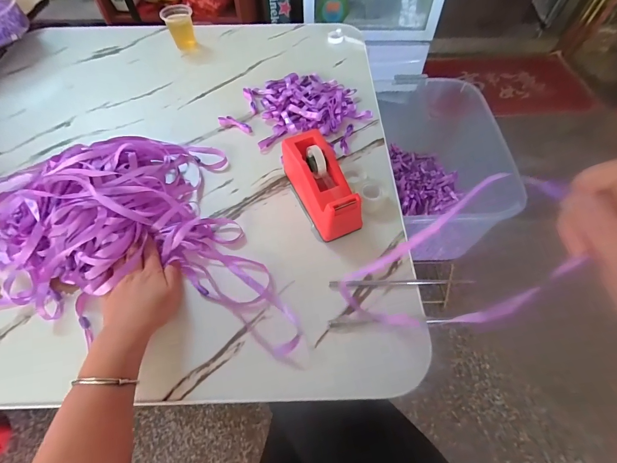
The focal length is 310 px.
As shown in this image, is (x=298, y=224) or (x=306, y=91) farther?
(x=306, y=91)

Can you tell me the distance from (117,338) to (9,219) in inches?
11.95

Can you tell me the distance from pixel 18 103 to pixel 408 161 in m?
0.987

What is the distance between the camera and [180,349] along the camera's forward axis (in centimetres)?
34.8

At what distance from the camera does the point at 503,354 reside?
3.448 ft

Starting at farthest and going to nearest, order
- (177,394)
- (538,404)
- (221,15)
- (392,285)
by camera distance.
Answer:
(221,15)
(538,404)
(392,285)
(177,394)

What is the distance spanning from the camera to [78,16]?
5.420 ft

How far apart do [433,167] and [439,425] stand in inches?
31.25

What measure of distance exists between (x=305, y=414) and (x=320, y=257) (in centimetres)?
23.4

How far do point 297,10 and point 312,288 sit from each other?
176.4cm

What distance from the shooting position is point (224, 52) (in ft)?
2.341

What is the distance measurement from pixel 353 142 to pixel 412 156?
0.585m

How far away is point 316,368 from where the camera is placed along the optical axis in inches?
13.54

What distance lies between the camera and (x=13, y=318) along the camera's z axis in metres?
0.380

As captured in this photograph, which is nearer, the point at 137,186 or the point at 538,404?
the point at 137,186

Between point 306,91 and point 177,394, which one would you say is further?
point 306,91

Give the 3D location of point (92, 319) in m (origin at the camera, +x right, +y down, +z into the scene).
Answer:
(-0.260, 0.106, 0.371)

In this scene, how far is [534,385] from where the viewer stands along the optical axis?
0.982m

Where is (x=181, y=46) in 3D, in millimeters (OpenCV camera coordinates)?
(-285, -414, 690)

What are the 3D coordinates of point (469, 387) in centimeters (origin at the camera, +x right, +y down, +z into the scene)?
(51.2, 49.6, 98.3)

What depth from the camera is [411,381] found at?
0.333 metres

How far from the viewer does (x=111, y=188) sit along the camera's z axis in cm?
42.7

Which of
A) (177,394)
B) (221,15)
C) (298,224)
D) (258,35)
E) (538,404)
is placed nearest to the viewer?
(177,394)
